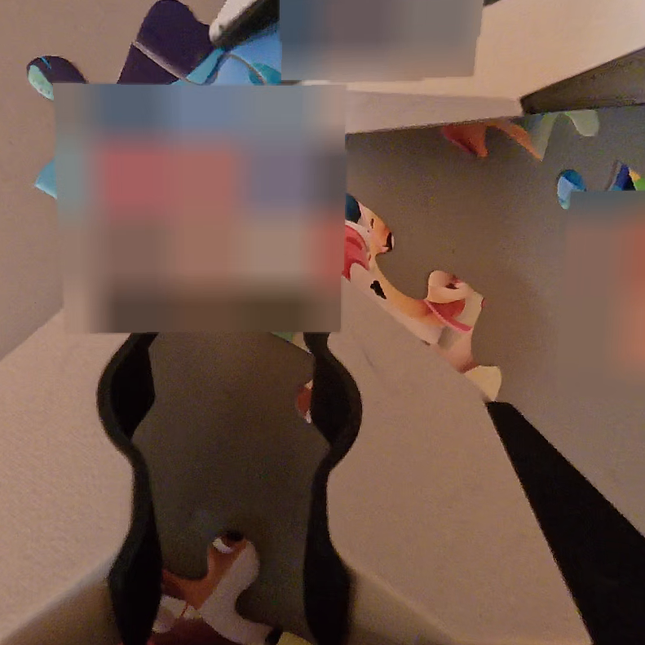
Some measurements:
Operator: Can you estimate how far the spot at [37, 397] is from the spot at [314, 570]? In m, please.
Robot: 0.045 m
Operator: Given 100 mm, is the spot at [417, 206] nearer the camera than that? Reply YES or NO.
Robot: NO
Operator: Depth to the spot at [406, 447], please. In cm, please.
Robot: 8.8 cm
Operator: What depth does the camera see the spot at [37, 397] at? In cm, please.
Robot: 9.0 cm
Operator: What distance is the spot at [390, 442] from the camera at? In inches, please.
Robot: 3.5 in
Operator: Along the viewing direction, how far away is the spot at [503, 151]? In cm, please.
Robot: 20.3 cm
